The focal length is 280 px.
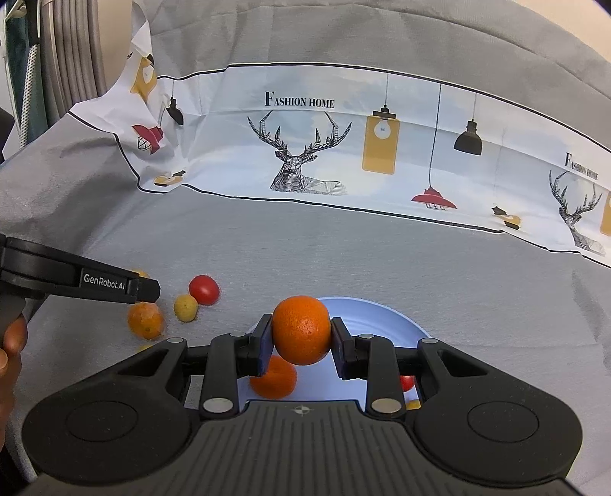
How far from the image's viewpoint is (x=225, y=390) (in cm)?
6.4

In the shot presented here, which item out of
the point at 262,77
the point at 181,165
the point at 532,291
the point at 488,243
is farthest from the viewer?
the point at 181,165

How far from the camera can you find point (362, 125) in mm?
483

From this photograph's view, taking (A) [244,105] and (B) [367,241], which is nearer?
(B) [367,241]

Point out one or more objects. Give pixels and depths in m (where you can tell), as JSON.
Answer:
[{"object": "orange-coloured fruit", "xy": [145, 319], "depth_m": 0.244}, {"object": "grey cloth", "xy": [344, 260], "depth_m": 0.353}, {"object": "red fruit", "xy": [407, 382]}, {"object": "plate", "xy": [382, 317], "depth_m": 0.271}]

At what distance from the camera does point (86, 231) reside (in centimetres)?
35.3

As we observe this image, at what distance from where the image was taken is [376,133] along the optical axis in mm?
484

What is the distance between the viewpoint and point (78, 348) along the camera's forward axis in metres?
0.238

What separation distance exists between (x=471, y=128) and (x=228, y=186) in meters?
0.458

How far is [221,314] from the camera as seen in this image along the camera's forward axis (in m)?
0.292

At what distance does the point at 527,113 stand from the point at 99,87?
1.218 metres

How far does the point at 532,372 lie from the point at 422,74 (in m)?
0.492

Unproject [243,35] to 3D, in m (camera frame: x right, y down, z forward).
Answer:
(-0.112, -0.417, 0.418)

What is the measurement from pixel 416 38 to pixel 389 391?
551 millimetres

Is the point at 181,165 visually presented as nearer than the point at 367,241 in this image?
No

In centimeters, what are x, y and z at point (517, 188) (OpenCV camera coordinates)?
(43.9, -13.5, 45.1)

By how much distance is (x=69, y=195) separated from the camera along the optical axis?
11.53 inches

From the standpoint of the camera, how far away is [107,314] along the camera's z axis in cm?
27.4
